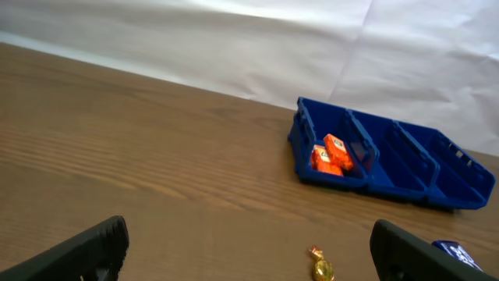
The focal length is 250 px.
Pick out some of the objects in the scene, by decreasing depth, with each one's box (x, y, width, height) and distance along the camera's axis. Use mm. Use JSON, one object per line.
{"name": "blue plastic bin", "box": [288, 98, 207, 111], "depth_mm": 455}
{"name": "orange wrapped candy", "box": [324, 134, 29, 37], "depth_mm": 404}
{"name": "orange wrapped candy", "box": [311, 145, 32, 31], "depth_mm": 402}
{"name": "blue wrapped candy", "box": [432, 240, 51, 31], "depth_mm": 311}

